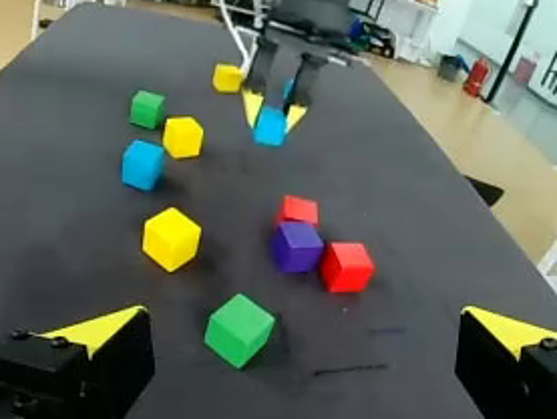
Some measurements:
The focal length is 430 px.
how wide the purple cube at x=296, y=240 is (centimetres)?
About 4.1cm.
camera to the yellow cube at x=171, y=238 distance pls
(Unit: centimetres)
About 28.3cm.
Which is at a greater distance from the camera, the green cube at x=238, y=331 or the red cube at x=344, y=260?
The red cube.
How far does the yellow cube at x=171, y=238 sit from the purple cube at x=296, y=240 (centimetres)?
About 9.8cm.
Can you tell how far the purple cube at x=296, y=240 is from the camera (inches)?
About 13.0in.
